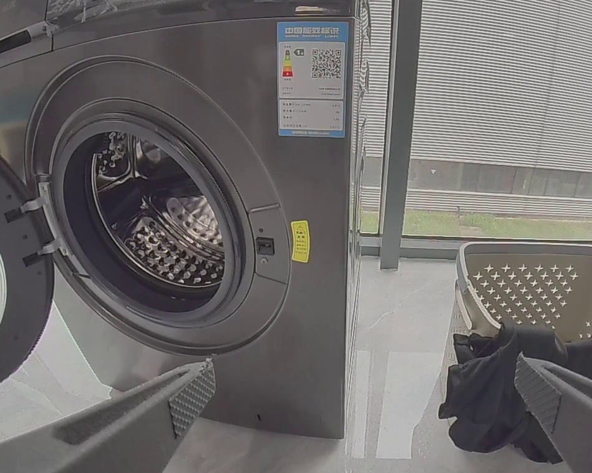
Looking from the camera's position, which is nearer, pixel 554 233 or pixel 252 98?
pixel 252 98

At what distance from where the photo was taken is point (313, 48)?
10.38 inches

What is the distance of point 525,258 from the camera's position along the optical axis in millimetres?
559

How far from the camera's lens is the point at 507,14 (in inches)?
28.91

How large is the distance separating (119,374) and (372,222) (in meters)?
0.900

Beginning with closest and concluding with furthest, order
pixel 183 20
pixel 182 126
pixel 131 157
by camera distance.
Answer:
1. pixel 183 20
2. pixel 182 126
3. pixel 131 157

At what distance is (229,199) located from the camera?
1.238 feet

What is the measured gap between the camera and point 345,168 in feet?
1.033

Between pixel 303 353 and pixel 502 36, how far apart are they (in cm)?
107.9

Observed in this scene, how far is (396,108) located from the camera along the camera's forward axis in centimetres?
84.0

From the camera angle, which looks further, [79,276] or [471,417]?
[79,276]

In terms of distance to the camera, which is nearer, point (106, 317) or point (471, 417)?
point (471, 417)

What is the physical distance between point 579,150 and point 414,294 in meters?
0.844

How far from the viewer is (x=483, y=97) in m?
0.888

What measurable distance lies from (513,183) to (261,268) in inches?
41.67

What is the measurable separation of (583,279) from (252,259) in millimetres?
696

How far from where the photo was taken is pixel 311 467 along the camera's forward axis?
559 millimetres

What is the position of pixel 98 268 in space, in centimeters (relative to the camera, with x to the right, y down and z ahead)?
(-33.3, 5.7, 51.5)

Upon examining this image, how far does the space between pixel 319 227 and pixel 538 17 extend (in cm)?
107.9

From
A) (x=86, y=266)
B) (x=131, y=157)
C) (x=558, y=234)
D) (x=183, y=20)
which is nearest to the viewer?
(x=183, y=20)

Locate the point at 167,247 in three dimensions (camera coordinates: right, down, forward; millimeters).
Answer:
(-261, 25, 650)

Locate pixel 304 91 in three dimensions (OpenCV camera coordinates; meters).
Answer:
(0.005, -0.136, 0.286)

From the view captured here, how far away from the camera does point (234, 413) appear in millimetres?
610
